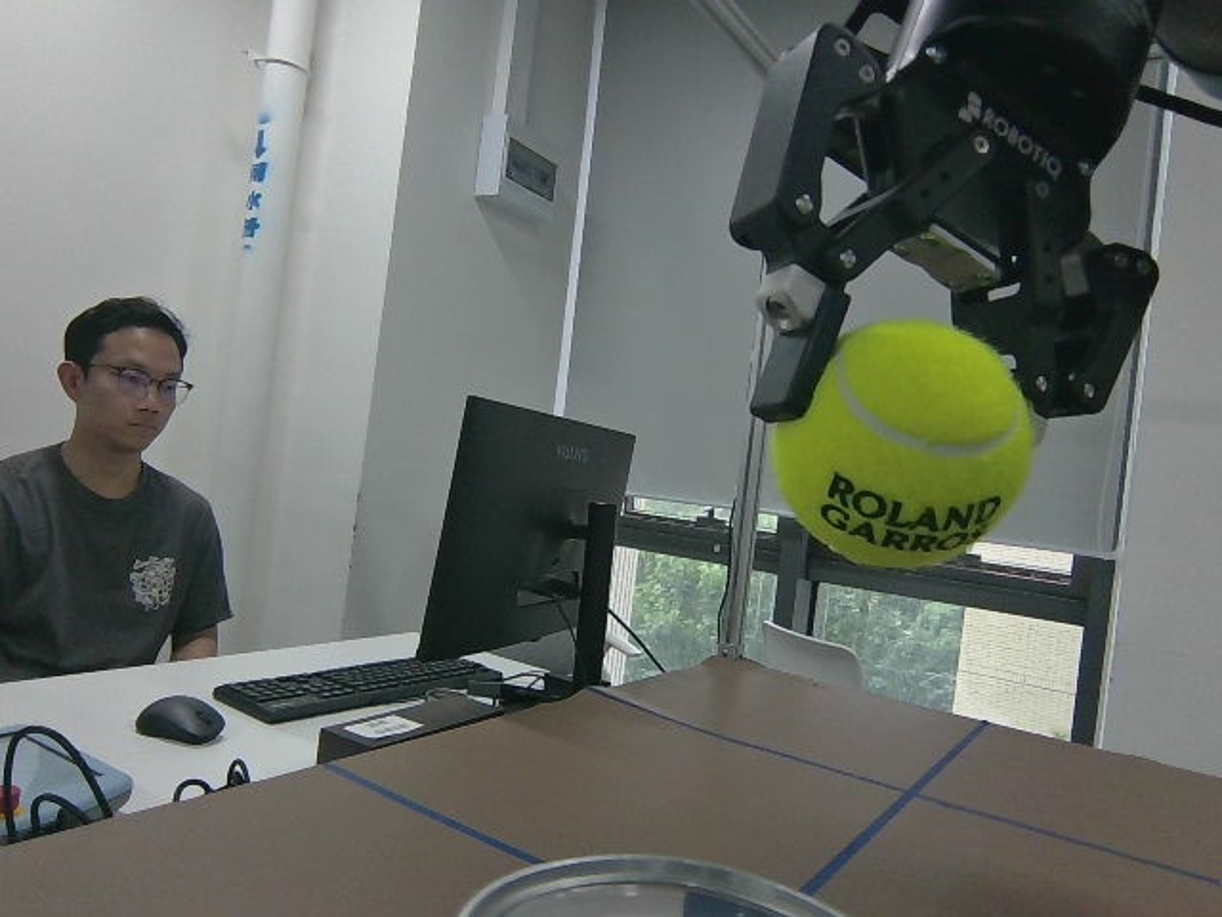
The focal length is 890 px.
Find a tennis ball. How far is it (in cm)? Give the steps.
Location: (905, 459)
Edges: (831, 547), (985, 344)
Size in pixels = √((985 - 831)² + (547 - 344)²) = 255 px
Actual size ≈ 6.5 cm
Depth = focal length × actual size / size in pixels = 890 × 6.5 / 255 = 22.7 cm
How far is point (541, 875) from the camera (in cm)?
59.7
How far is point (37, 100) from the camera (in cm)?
215.1
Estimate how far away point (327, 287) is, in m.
2.42
